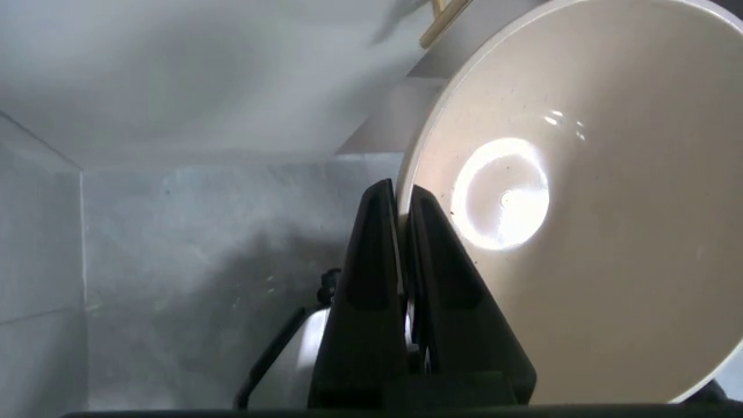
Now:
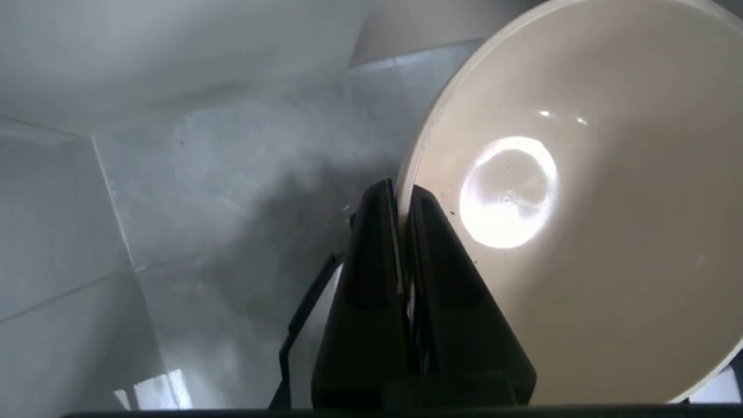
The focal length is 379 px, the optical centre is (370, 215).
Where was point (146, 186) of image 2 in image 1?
[122, 226]
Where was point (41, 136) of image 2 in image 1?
[48, 163]
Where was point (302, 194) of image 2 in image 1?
[269, 255]
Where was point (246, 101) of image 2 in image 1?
[236, 166]
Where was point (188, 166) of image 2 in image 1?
[168, 214]
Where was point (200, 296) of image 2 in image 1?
[149, 344]
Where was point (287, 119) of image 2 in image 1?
[267, 187]
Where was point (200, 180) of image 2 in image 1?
[176, 228]
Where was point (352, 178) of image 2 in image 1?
[316, 247]
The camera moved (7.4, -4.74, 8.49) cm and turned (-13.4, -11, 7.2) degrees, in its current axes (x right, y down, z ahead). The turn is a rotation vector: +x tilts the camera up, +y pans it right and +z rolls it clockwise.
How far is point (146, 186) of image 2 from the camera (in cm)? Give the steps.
In image 1: (122, 226)
Lens distortion: small
Corrected for the turn = (122, 226) rotated by (13.4, 11, -7.2) degrees = (211, 164)
Disparity in x = 211 - 146 = 65 px
Pixels from centre = 211 - 370 = -159 px
Depth = (focal length * move right - pixels from centre * move ahead) / disparity = (379 * 7.4 - (-159) * 8.49) / 65 = (2804.6 - (-1349.91)) / 65 = 4154.51 / 65 = 63.9 cm
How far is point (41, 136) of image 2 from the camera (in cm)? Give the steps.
In image 1: (48, 163)
Lens distortion: small
Corrected for the turn = (48, 163) rotated by (13.4, 11, -7.2) degrees = (137, 115)
Disparity in x = 137 - 41 = 96 px
Pixels from centre = 137 - 370 = -233 px
Depth = (focal length * move right - pixels from centre * move ahead) / disparity = (379 * 7.4 - (-233) * 8.49) / 96 = (2804.6 - (-1978.17)) / 96 = 4782.77 / 96 = 49.8 cm
